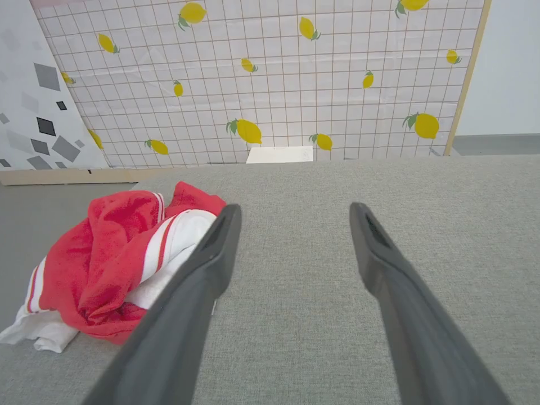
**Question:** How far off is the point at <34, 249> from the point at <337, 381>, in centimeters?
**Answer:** ~100.8 cm

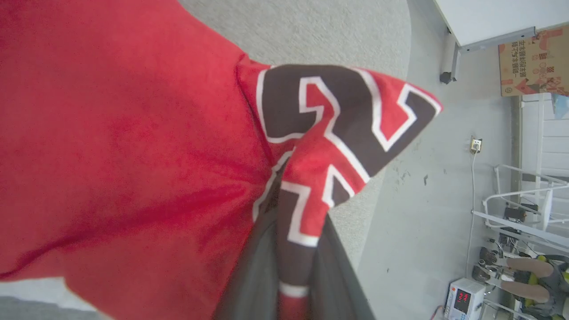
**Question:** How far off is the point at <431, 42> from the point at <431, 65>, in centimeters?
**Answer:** ~10.0 cm

